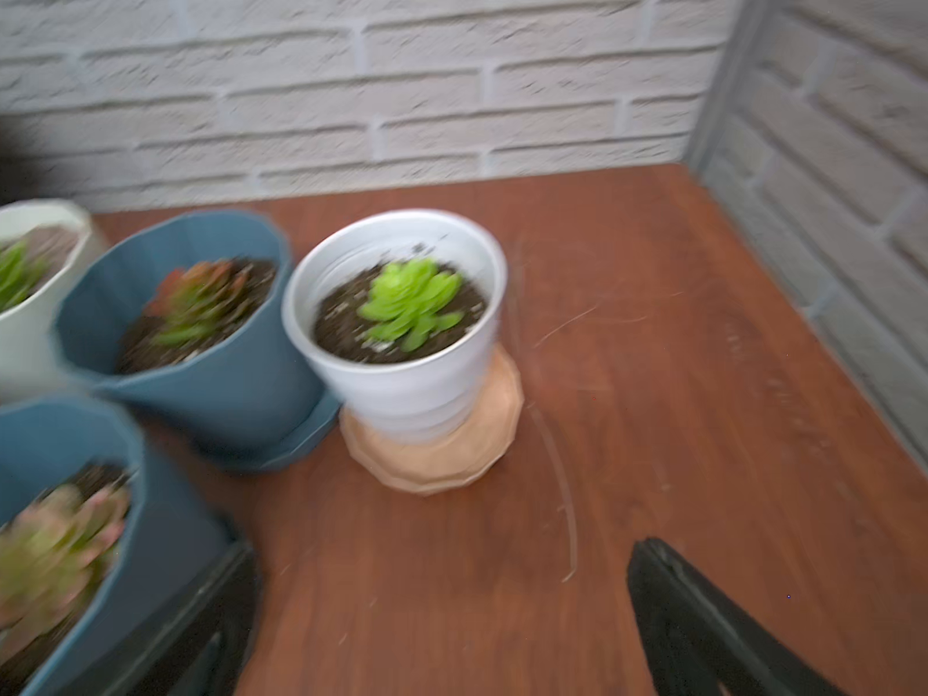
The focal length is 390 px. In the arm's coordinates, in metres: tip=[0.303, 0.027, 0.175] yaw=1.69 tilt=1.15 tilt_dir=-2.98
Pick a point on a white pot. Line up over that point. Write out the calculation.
White pot: pixel (413, 399)
Going straight down, the gripper lands at: (471, 634)
Gap right in the picture ≈ -0.027 m
Gap up in the picture ≈ 0.094 m
Picture right, in the arm's axes = (cos(yaw), sin(yaw)) = (cos(1.69), sin(1.69)) = (-0.119, 0.993)
Picture up, in the arm's axes = (-sin(yaw), cos(yaw)) = (-0.993, -0.119)
Move = gap right × picture right + gap up × picture up = -0.027 × (-0.119, 0.993) + 0.094 × (-0.993, -0.119) = (-0.090, -0.038) m
Goal = tip + move = (0.303, 0.027) + (-0.090, -0.038) = (0.213, -0.011) m
Distance to move = √((-0.090)² + (-0.038)²) = 0.098 m
Lined up to begin with (within 0.02 m)? 0.098 ≥ 0.02, so no
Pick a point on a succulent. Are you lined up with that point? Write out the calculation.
Succulent: pixel (413, 291)
Going straight down, the gripper lands at: (471, 634)
Gap right in the picture ≈ -0.026 m
Gap up in the picture ≈ 0.149 m
Picture right, in the arm's axes = (cos(yaw), sin(yaw)) = (cos(1.69), sin(1.69)) = (-0.119, 0.993)
Picture up, in the arm's axes = (-sin(yaw), cos(yaw)) = (-0.993, -0.119)
Move = gap right × picture right + gap up × picture up = -0.026 × (-0.119, 0.993) + 0.149 × (-0.993, -0.119) = (-0.145, -0.044) m
Goal = tip + move = (0.303, 0.027) + (-0.145, -0.044) = (0.158, -0.017) m
Distance to move = √((-0.145)² + (-0.044)²) = 0.152 m
Lined up (within 0.02 m)? 0.152 ≥ 0.02, so no
